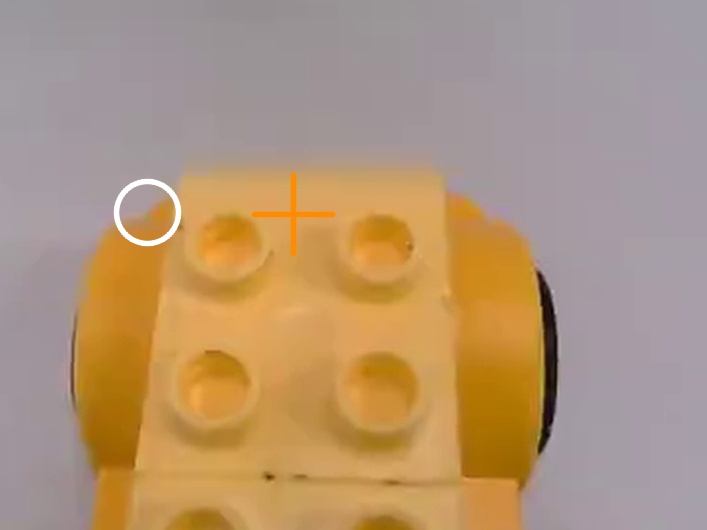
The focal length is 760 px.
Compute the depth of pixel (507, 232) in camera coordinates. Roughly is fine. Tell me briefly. It's roughly 9 cm from the lens.
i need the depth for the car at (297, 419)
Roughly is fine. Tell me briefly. About 7 cm from the camera.
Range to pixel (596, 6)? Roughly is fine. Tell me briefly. I'd estimate 16 cm.
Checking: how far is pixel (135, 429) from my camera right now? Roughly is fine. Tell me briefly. 8 cm or so.
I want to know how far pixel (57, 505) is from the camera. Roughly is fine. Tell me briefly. About 11 cm.
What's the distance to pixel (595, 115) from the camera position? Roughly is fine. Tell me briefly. Estimated at 15 cm.
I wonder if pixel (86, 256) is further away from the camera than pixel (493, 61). no
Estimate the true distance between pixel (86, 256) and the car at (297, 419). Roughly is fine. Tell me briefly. About 7 cm, straight-line.
